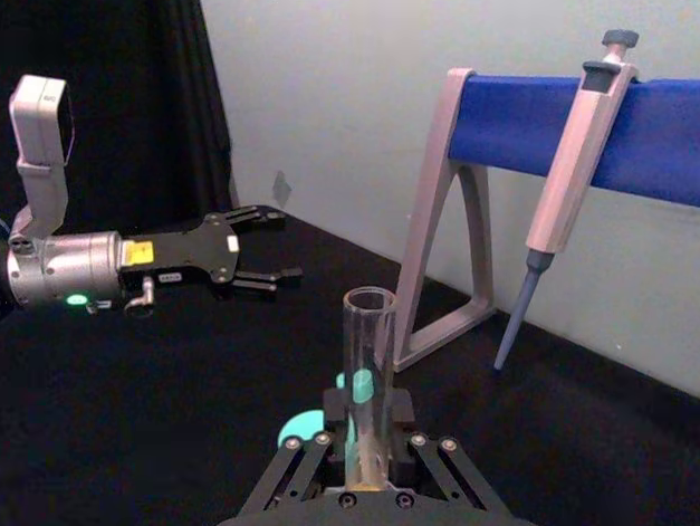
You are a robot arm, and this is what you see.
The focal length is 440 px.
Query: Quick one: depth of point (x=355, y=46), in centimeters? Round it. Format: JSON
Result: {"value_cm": 58}
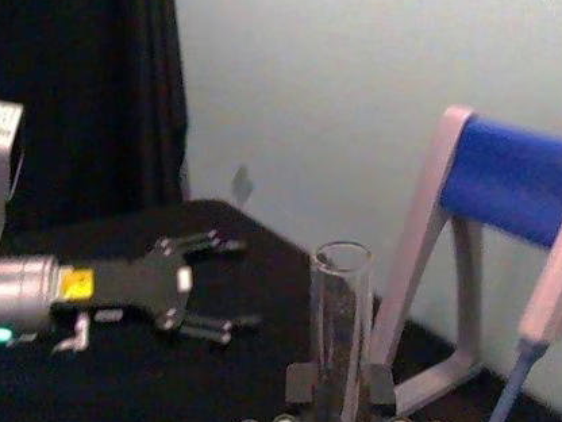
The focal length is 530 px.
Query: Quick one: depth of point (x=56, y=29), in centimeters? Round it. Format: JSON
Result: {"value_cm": 87}
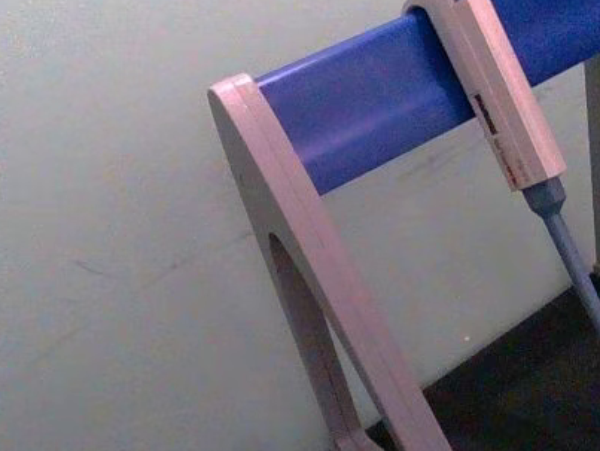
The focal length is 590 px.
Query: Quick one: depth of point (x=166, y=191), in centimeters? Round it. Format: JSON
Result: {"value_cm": 43}
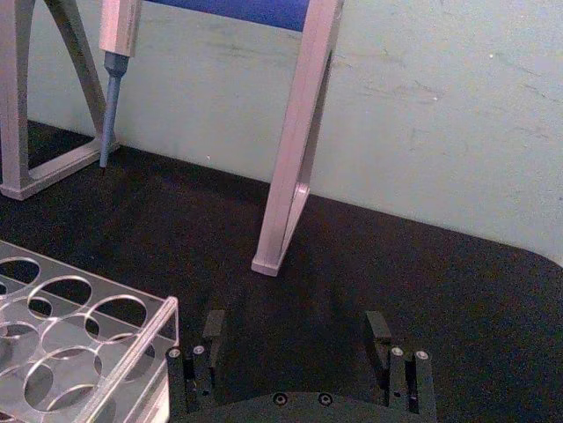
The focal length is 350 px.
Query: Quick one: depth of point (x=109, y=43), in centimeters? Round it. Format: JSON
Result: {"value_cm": 27}
